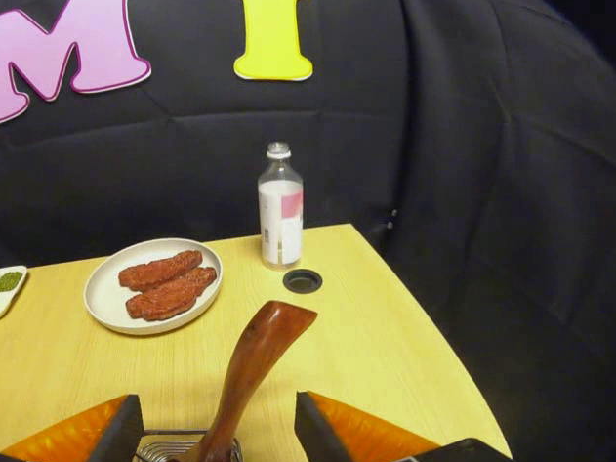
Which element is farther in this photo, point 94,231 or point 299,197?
point 94,231

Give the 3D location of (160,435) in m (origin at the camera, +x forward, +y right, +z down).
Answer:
(0.204, -0.119, 0.209)

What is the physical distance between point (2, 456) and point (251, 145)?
65.2 centimetres

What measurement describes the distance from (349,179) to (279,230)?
396 millimetres

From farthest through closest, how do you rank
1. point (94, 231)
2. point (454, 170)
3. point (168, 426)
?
1. point (454, 170)
2. point (94, 231)
3. point (168, 426)

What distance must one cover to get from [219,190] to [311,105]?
0.294m

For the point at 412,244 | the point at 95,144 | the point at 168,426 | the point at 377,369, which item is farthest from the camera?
the point at 412,244

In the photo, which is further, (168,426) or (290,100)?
(290,100)

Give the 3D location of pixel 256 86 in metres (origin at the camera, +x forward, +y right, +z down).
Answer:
(0.569, -0.082, -0.331)

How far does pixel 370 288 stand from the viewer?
1.397 feet

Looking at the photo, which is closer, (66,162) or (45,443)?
(45,443)

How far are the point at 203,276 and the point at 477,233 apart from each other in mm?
608

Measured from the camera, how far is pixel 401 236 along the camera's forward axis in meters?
0.872

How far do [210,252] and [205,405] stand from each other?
26.2cm

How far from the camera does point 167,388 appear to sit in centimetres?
25.8

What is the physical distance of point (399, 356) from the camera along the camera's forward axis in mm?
318

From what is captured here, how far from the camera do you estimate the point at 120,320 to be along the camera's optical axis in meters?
0.326

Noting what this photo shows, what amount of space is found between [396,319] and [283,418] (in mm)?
195

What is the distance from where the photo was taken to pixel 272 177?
41.4cm

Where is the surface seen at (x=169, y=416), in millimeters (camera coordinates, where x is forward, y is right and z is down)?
(228, -119, 200)

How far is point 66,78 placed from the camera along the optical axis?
387mm

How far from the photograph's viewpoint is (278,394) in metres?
0.267

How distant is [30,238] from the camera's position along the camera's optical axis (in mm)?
480
